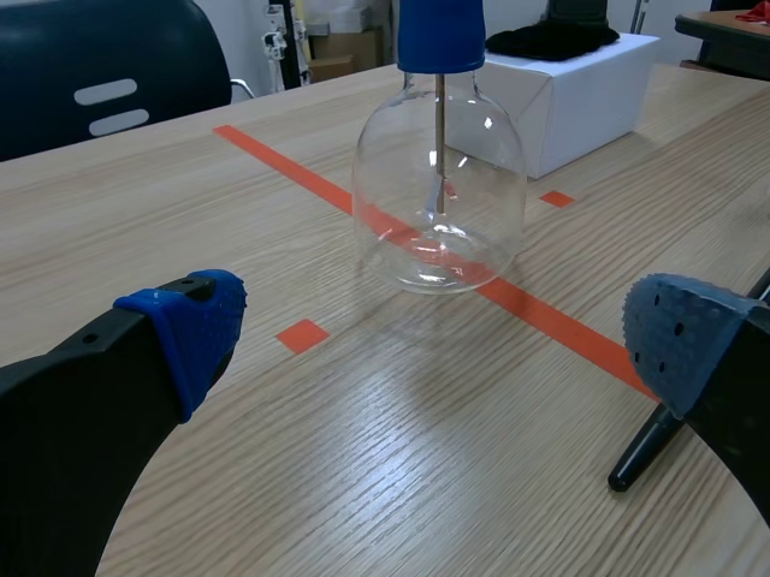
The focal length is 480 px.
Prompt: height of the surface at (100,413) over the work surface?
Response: 4.3 in.

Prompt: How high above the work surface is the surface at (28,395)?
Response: 4.8 in.

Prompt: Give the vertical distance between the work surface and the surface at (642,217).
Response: 0.0 in.

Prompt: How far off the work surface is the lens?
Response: 6.5 in.

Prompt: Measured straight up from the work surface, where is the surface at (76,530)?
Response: 3.9 in.

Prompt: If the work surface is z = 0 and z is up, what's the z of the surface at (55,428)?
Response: 4.5 in.

